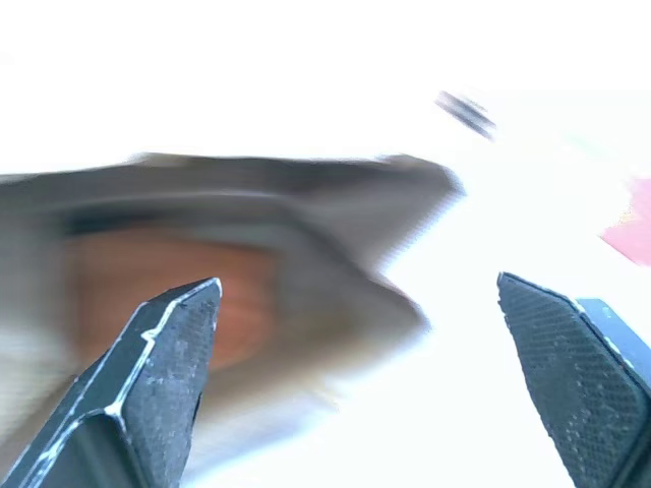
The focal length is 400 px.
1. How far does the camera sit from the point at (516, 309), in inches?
3.7 inches.
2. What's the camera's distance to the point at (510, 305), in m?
0.096 meters.
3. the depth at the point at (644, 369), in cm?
5.9 centimeters.
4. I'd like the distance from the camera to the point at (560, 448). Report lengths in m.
0.076 meters.
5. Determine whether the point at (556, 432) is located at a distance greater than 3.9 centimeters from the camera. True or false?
True.
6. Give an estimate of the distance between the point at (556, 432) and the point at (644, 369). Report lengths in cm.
2.5 centimeters.
